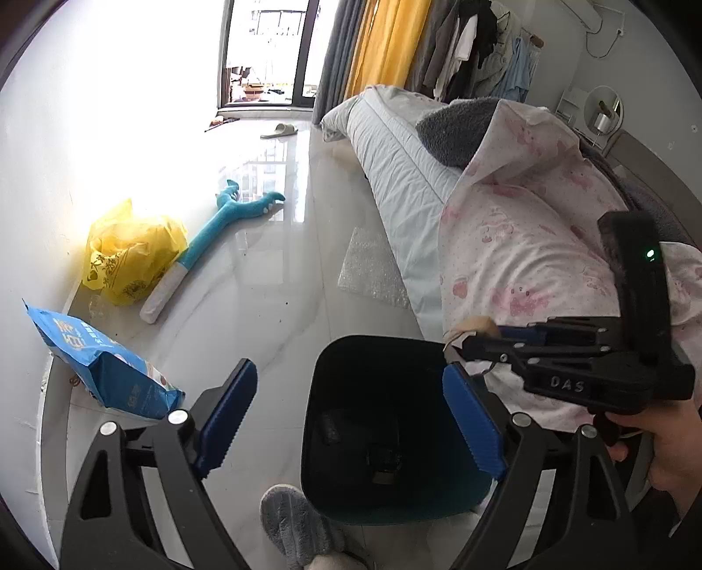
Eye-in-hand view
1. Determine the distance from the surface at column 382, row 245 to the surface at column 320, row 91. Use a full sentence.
The Euclidean distance from the surface at column 382, row 245 to the surface at column 320, row 91 measures 130.3cm.
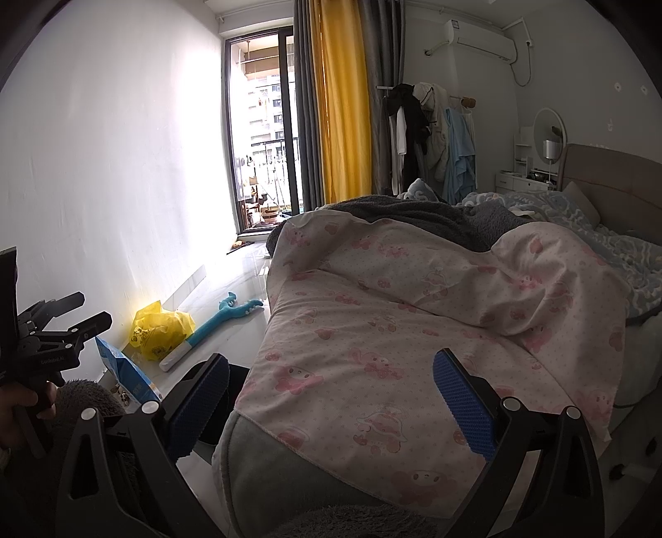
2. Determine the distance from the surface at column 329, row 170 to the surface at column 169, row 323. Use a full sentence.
The Euclidean distance from the surface at column 329, row 170 to the surface at column 169, row 323 measures 168.0cm.
